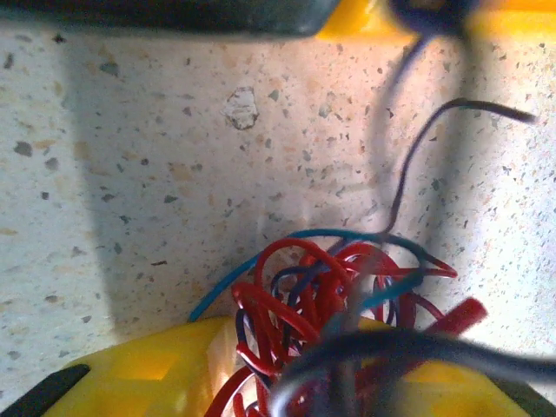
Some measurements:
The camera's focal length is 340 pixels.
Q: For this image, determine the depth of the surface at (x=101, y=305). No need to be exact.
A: About 0.07 meters from the camera.
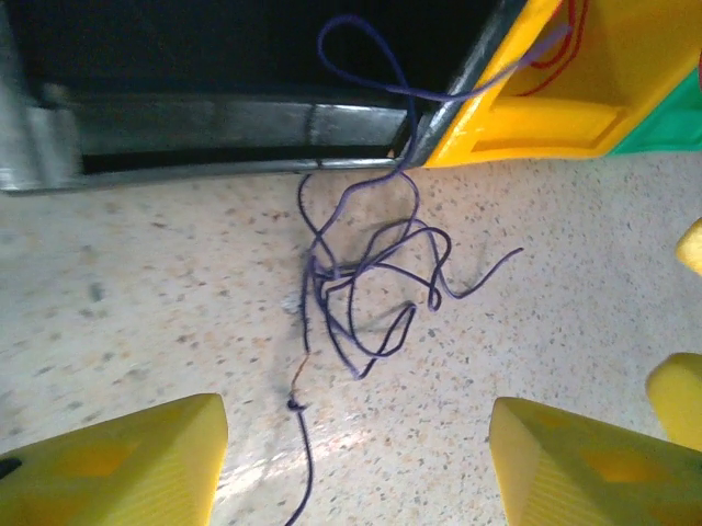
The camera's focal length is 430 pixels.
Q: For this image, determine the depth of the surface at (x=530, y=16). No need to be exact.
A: About 0.11 meters from the camera.
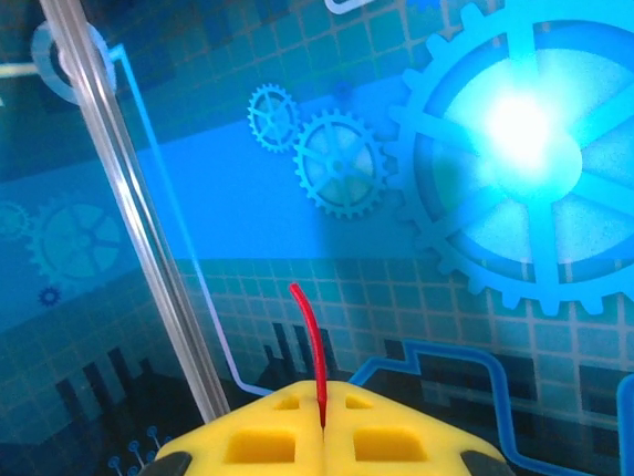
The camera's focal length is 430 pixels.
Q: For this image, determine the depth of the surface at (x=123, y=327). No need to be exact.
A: About 0.72 meters from the camera.
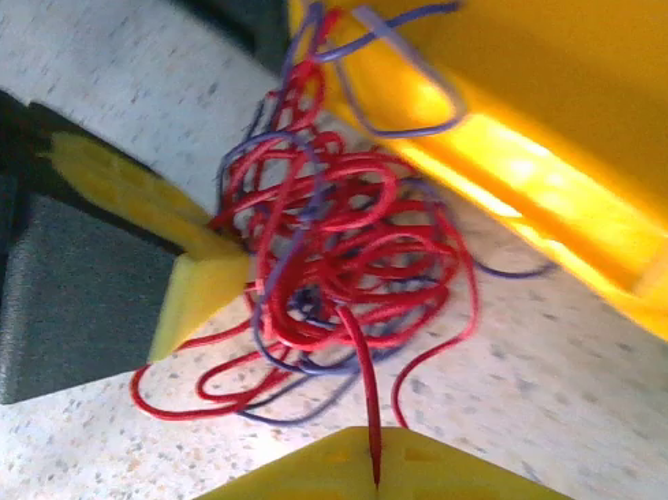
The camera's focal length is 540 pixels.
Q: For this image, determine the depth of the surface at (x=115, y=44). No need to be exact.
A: About 0.24 meters from the camera.
